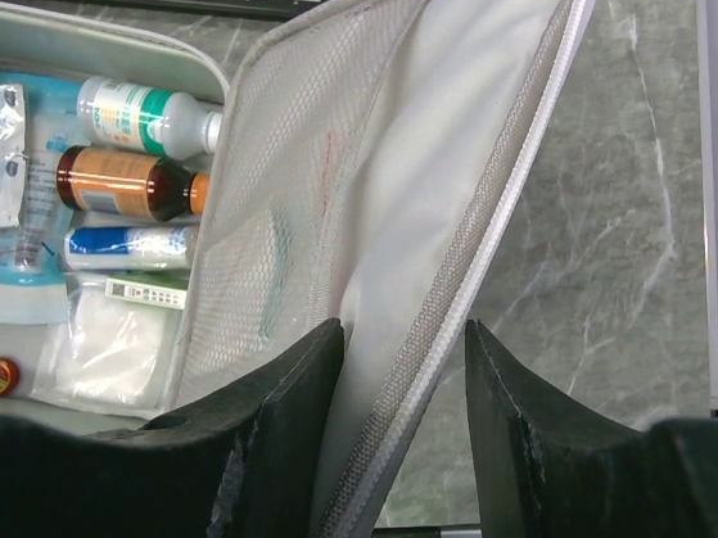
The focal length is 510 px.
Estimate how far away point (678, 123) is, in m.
0.429
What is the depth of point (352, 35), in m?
0.223
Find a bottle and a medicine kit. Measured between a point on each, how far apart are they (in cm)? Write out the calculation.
Bottle: at (156, 122), depth ≈ 33.2 cm
Medicine kit: at (472, 52), depth ≈ 16.2 cm
Gap in the image plane ≈ 19.4 cm
Depth gap = 33.2 − 16.2 = 17.0 cm
Total distance = √(gap in the image plane² + depth gap²) = √(19.4² + 17.0²) = 25.8 cm
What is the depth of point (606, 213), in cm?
41.6
